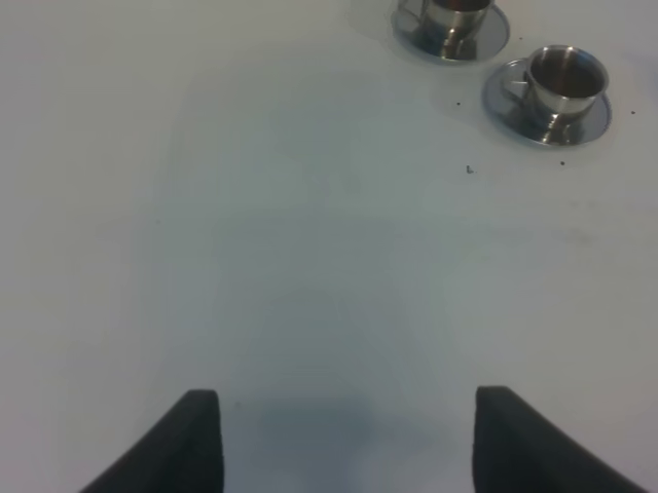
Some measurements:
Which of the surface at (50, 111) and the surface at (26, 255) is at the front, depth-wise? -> The surface at (26, 255).
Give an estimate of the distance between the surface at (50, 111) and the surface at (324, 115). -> Approximately 21.5 centimetres.
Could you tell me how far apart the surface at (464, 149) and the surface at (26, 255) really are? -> Approximately 32.9 centimetres.
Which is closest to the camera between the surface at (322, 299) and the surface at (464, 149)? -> The surface at (322, 299).
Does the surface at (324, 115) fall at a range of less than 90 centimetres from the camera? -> Yep.
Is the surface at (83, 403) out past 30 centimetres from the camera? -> Yep.
